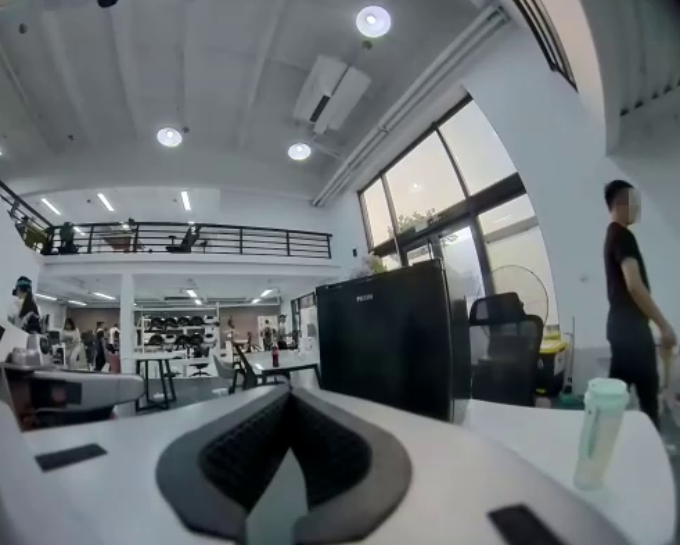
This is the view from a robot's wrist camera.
- How far back is the spot at pixel x=346, y=212 relative to the spot at pixel x=394, y=133, as seen by the camera?
- 1.67 metres
- What distance is there between the spot at pixel x=346, y=212 and the spot at pixel x=430, y=199?
- 2.37 metres
- Going by depth from the camera, is the spot at pixel x=430, y=199 the nearer one relative to the spot at pixel x=328, y=144?
- yes
